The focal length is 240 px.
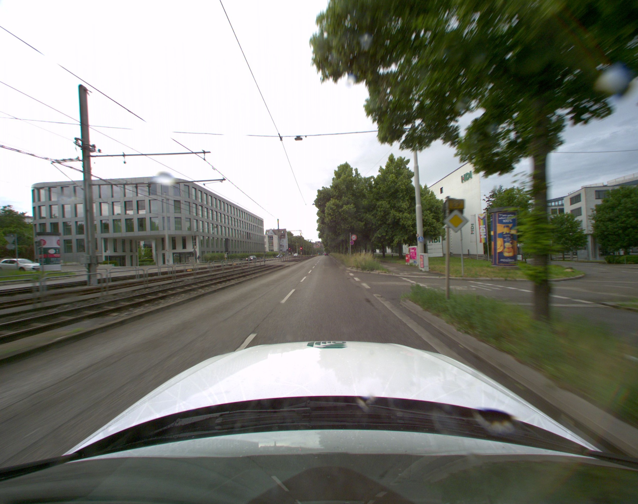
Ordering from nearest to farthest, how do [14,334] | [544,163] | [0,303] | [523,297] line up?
1. [544,163]
2. [14,334]
3. [523,297]
4. [0,303]

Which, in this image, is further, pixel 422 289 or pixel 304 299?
pixel 304 299

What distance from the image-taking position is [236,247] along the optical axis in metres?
76.4

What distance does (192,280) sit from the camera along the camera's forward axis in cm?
1536

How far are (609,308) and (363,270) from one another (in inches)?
533

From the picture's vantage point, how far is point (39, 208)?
48302 millimetres

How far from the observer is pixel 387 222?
29.1 m

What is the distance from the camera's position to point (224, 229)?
68917 millimetres

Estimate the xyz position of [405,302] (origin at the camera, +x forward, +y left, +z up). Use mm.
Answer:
(6762, -2321, -1442)

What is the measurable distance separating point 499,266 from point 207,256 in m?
48.1

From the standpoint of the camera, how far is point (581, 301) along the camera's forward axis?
6.91 m

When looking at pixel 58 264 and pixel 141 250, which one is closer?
pixel 58 264

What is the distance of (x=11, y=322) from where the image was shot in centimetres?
610

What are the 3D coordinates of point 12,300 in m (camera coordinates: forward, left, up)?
(9.62, 12.51, -1.99)

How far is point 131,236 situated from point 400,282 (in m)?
55.5

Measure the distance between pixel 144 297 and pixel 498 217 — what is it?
66.1ft

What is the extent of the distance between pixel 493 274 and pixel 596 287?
13.8ft

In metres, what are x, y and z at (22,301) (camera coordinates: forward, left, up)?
(9.46, 11.93, -1.97)

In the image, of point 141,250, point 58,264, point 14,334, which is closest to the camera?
point 14,334

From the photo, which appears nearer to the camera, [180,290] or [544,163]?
[544,163]

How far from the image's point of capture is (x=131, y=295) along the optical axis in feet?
34.7

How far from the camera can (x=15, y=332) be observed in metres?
5.86

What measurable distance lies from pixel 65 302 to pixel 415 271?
687 inches
